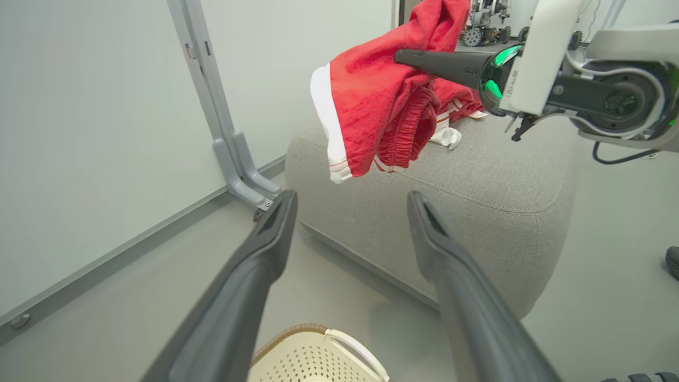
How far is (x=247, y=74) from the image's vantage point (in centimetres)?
82.7

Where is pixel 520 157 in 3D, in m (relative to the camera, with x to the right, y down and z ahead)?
(0.298, -0.056, 0.440)

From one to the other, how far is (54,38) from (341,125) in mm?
641

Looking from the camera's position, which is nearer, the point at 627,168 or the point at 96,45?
the point at 96,45

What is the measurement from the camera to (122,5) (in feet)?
1.790

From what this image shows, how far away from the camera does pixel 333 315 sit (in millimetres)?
612

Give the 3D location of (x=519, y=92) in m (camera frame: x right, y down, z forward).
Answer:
(0.112, -0.061, 0.163)

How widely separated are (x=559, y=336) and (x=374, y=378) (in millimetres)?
426

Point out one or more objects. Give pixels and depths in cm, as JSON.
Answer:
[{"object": "seat", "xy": [489, 176], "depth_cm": 41.4}, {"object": "hanging clothing", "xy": [372, 103], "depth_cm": 21.5}]

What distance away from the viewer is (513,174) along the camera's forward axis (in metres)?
0.412

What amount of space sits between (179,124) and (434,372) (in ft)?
2.692

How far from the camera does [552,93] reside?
157mm

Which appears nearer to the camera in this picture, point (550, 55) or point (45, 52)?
point (550, 55)

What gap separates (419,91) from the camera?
0.729ft

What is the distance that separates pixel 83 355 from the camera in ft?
1.832

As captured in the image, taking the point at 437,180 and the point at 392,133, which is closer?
the point at 392,133

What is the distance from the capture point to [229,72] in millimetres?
779

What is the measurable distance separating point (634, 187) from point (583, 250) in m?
0.451
